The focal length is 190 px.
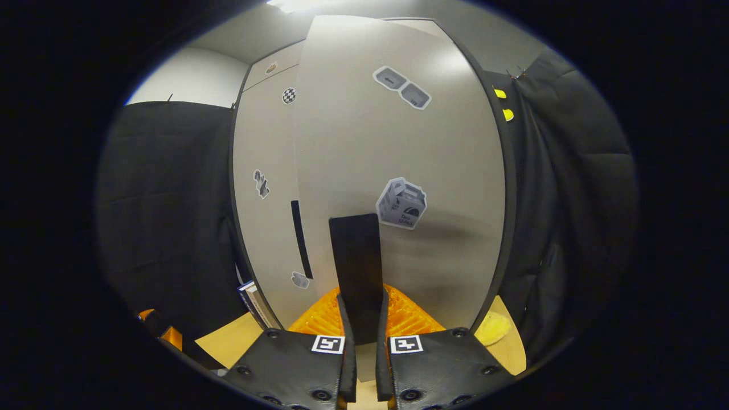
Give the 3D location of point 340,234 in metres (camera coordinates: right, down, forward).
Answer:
(-0.015, 0.018, 0.113)

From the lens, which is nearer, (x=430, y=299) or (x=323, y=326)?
(x=323, y=326)

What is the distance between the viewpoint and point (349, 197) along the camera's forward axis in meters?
0.147

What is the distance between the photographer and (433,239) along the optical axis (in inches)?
5.64

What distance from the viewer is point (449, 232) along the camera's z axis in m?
0.141

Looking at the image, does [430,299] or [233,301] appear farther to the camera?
[233,301]

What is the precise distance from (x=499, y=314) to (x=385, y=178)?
74.9cm

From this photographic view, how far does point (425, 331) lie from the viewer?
0.070 m

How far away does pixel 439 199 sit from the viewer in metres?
0.138

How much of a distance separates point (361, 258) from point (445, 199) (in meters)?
0.083

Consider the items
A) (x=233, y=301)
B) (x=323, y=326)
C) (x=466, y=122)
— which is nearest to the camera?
(x=323, y=326)

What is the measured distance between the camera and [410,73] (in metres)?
0.121

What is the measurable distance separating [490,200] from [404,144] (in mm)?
92

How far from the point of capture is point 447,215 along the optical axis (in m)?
0.139

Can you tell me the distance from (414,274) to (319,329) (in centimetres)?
10.2

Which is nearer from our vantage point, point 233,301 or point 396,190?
point 396,190

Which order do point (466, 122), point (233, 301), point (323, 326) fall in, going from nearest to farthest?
1. point (323, 326)
2. point (466, 122)
3. point (233, 301)

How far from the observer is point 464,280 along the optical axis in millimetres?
145

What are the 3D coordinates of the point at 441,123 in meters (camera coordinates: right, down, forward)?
(0.064, -0.081, 0.129)

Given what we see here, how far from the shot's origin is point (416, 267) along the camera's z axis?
0.488 feet

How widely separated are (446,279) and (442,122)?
0.159 metres

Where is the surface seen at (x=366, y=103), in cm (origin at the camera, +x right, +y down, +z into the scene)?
(0.1, -10.1, 13.0)

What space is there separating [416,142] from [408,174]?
30 millimetres
